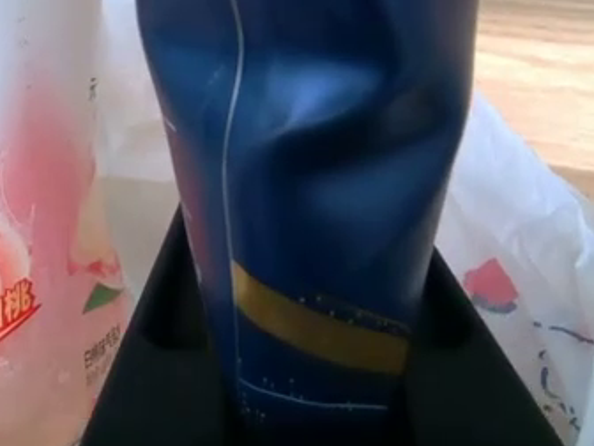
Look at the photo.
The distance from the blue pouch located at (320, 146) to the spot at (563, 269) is 7.0 inches.
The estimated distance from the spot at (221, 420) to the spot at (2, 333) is 4.0 inches.
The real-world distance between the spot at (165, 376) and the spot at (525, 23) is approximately 15.5 inches.
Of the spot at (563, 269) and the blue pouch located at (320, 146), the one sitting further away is the spot at (563, 269).
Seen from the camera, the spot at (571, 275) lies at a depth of 7.9 inches.
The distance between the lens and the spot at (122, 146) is 10.5 inches.
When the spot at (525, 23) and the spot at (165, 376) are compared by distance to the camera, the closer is the spot at (165, 376).
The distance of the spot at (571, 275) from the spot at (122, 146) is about 7.6 inches.
